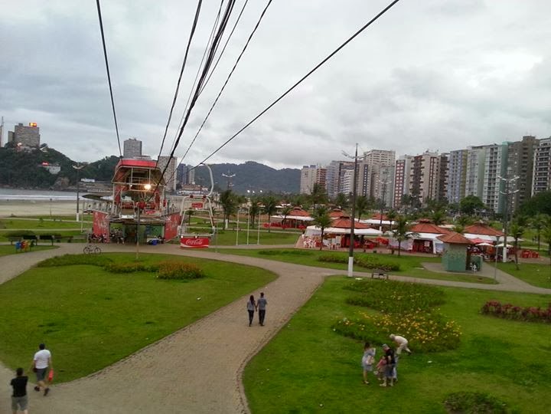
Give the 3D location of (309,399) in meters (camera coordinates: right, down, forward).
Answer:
(0.75, 4.24, 10.00)

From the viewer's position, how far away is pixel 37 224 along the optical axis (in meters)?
57.3

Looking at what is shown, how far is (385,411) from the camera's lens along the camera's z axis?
967 centimetres

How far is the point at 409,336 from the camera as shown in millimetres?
14625

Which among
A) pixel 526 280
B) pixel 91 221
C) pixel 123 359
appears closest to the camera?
pixel 123 359

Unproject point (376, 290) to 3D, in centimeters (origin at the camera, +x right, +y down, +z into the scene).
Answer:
(487, 399, 2180)

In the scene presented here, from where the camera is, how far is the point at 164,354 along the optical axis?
502 inches

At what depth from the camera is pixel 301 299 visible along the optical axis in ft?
66.7

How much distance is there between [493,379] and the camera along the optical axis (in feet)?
37.7

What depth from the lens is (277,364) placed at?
12.2 meters

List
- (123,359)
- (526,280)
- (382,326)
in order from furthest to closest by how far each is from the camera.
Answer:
(526,280) > (382,326) > (123,359)

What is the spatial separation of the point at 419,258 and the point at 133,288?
28170mm

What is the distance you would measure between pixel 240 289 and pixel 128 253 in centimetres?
1538

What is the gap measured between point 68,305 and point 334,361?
1098 cm

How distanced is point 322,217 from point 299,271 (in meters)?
15.3

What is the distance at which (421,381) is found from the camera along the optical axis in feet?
37.3

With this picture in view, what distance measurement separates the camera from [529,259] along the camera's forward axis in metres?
44.6

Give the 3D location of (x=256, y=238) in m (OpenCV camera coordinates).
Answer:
(-2.20, 3.63, 53.22)

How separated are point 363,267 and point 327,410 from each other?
23.5 metres

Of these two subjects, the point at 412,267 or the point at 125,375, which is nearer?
the point at 125,375

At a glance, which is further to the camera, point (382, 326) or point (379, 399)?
point (382, 326)

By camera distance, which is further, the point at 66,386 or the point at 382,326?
the point at 382,326

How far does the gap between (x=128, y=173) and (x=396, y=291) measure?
31652mm
